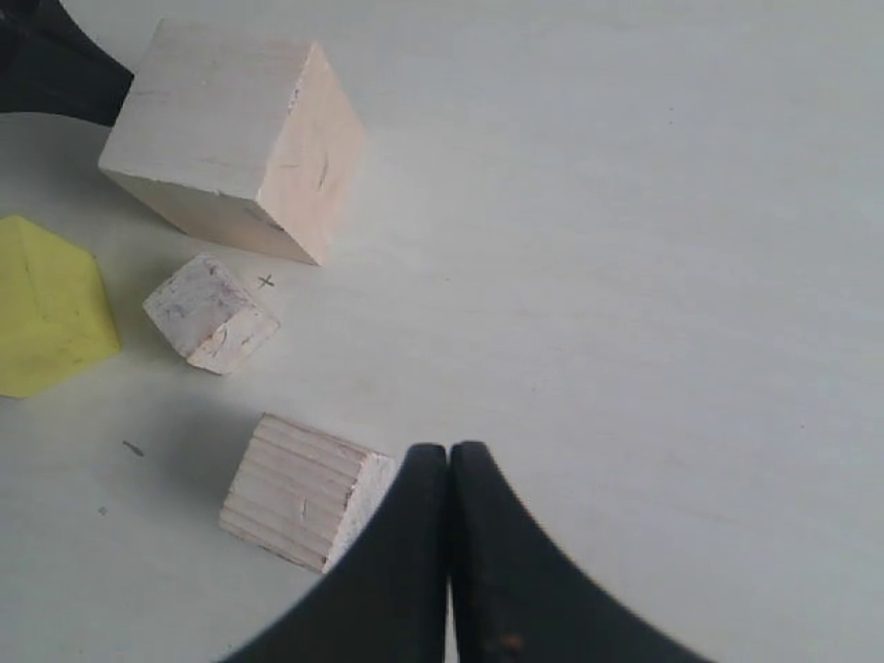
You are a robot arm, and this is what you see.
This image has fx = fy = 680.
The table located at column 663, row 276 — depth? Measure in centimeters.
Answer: 32.4
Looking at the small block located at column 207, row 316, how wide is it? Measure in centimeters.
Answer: 5.3
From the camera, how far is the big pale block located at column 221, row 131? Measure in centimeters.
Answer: 29.1
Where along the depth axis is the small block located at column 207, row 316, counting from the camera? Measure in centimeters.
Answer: 31.4
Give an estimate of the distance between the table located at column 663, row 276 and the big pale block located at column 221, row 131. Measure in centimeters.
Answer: 21.0
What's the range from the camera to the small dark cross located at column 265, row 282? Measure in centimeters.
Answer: 35.9
